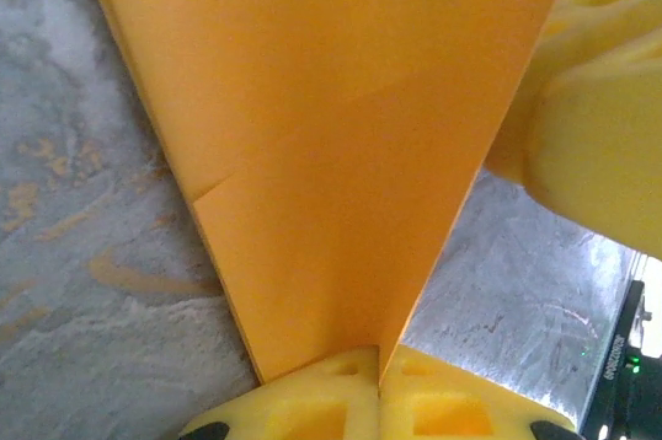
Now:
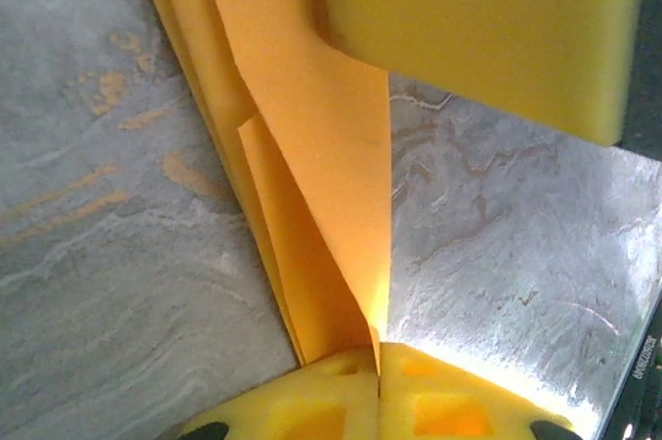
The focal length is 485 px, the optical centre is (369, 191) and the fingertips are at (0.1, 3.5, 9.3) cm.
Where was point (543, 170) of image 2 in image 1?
[500, 197]
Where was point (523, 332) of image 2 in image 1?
[491, 359]
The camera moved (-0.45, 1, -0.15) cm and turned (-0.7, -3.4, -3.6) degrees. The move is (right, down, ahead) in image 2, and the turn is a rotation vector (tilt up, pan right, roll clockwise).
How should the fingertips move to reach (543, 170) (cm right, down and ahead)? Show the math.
In image 1: (500, 197)
Lens distortion: small
Without the rotation = (500, 197) rotated by (0.7, 3.4, 3.6) degrees = (531, 200)
Shift in y = 200 - 170 = 30 px
Pixels from centre = 200 - 191 = 9 px
Depth = (focal length * move down - pixels from centre * move ahead) / shift = (485 * 1 - 9 * (-0.15)) / 30 = (485 - (-1.35)) / 30 = 486.35 / 30 = 16.2 cm
Right of the camera = (x - centre x) * depth / focal length = (543 - 369) * 16.2 / 485 = 5.8 cm
Down from the camera = (y - centre y) * depth / focal length = (170 - 191) * 16.2 / 485 = -0.7 cm
From the fingertips = (right, down, depth) - fingertips = (5.8, -0.7, 16.2) - (0.1, 3.5, 9.3) = (5.7, -4.2, 6.9) cm
Between the fingers? no
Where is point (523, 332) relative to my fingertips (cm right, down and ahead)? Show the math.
In image 1: (491, 359)
Lens distortion: small
Without the rotation = (491, 359) rotated by (0.7, 3.4, 3.6) degrees = (511, 363)
Shift in y = 363 - 332 = 31 px
Pixels from centre = 363 - 191 = 172 px
Depth = (focal length * move down - pixels from centre * move ahead) / shift = (485 * 1 - 172 * (-0.15)) / 31 = (485 - (-25.8)) / 31 = 510.8 / 31 = 16.5 cm
Right of the camera = (x - centre x) * depth / focal length = (523 - 369) * 16.5 / 485 = 5.2 cm
Down from the camera = (y - centre y) * depth / focal length = (332 - 191) * 16.5 / 485 = 4.8 cm
From the fingertips = (right, down, depth) - fingertips = (5.2, 4.8, 16.5) - (0.1, 3.5, 9.3) = (5.1, 1.3, 7.2) cm
Between the fingers? no
